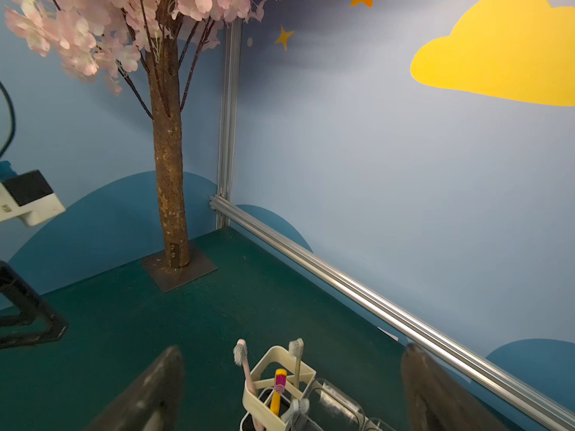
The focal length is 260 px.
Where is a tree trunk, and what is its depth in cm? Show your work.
Position in the image: (164, 100)
Opposite edges: (161, 39), (174, 269)
Size in the image = √((174 - 161)² + (269 - 39)²) = 230 px
Physical size ≈ 46.3 cm
Depth = focal length · physical size / size in the image = 260 · 46.3 / 230 = 52.3 cm
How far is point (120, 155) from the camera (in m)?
0.611
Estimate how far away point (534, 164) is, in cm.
38.8
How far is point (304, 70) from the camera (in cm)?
59.9
